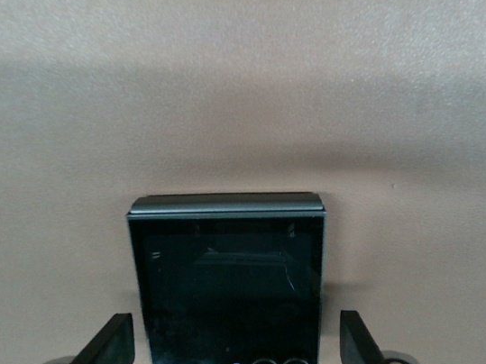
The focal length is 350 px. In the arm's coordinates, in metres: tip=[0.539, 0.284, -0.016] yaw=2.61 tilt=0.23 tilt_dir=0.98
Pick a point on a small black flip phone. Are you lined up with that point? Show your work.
Small black flip phone: at (229, 286)
Spot straight below the gripper: (238, 318)
Error right in the picture ≈ 0.000 m
Error up in the picture ≈ 0.034 m
Picture right, in the arm's axes = (cos(yaw), sin(yaw)) = (cos(2.61), sin(2.61)) = (-0.862, 0.507)
Picture up, in the arm's axes = (-sin(yaw), cos(yaw)) = (-0.507, -0.862)
Move = error right * picture right + error up * picture up = 0.000 * (-0.862, 0.507) + 0.034 * (-0.507, -0.862) = (-0.017, -0.029) m
Target = tip + move = (0.539, 0.284) + (-0.017, -0.029) = (0.522, 0.255) m
Distance to move = sqrt((-0.017)^2 + (-0.029)^2) = 0.034 m
Lined up (within 0.02 m)? 0.034 >= 0.02, so no
